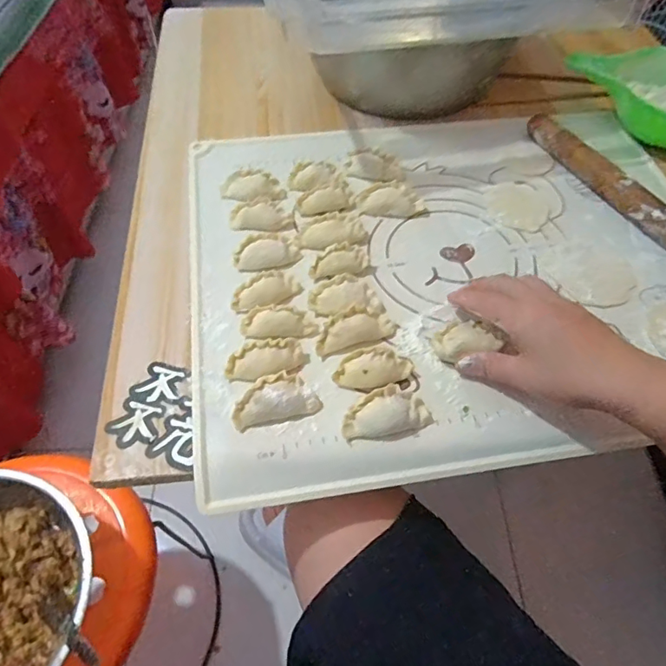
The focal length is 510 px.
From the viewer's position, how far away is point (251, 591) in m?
0.788

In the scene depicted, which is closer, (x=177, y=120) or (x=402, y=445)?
(x=402, y=445)

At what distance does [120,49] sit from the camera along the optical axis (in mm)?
1263

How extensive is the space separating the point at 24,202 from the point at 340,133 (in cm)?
60.3

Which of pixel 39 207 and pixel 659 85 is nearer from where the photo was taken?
pixel 659 85

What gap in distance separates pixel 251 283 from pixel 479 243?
219mm

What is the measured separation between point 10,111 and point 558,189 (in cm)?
85.5

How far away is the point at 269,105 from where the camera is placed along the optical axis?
0.612 metres

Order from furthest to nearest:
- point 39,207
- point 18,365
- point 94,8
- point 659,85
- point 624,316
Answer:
point 94,8
point 39,207
point 18,365
point 659,85
point 624,316

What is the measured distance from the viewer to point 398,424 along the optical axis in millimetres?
364

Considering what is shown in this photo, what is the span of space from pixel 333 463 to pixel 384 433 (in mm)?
43

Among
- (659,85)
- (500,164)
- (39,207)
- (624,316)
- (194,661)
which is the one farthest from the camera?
(39,207)

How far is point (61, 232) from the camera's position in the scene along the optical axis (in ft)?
3.167

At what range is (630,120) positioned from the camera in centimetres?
56.4

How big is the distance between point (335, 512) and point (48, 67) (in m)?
0.998

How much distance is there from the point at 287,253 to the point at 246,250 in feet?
0.118

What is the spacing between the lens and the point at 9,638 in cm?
46.9

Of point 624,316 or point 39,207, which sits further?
point 39,207

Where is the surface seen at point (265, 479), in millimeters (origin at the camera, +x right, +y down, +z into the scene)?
(-47, 103, 360)

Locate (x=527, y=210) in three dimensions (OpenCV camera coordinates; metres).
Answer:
(0.195, -0.123, 0.513)

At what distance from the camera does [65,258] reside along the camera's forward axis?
38.89 inches

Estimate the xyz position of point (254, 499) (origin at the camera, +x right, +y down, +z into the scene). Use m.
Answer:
(-0.055, 0.116, 0.357)

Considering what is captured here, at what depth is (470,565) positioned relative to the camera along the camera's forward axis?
16.46 inches
